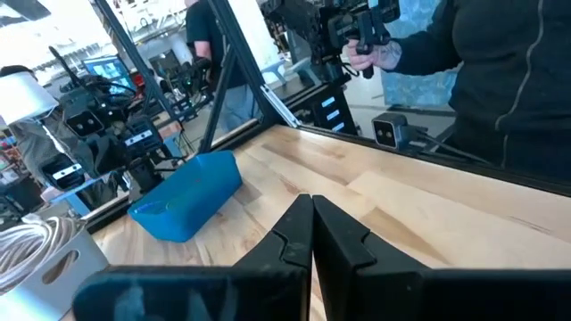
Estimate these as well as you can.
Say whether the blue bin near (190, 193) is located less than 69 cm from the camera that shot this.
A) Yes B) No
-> A)
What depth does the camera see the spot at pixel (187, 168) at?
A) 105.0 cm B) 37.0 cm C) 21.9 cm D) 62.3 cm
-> D)
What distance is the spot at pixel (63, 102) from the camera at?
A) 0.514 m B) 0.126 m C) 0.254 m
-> A)
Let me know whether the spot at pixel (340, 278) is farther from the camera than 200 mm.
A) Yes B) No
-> B)
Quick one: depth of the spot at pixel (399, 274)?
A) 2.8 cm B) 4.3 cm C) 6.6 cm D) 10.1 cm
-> B)
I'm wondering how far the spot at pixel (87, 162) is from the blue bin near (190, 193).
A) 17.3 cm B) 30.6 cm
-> A)
